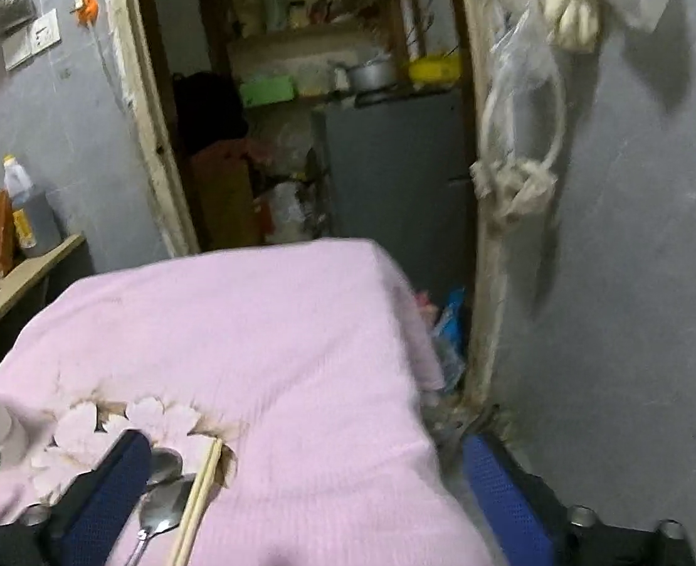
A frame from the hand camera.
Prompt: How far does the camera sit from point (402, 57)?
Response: 165.6 cm

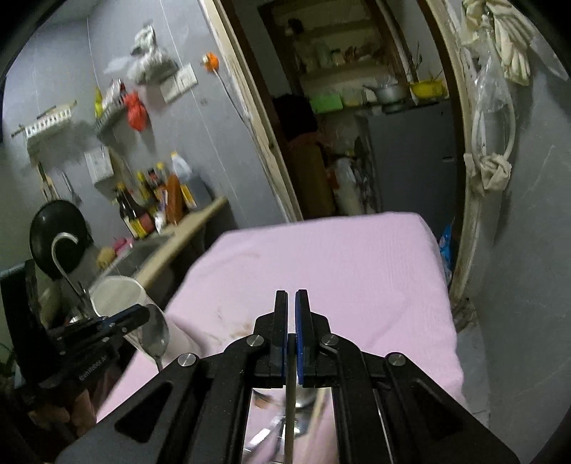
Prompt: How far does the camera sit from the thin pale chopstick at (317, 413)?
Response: 16.5 cm

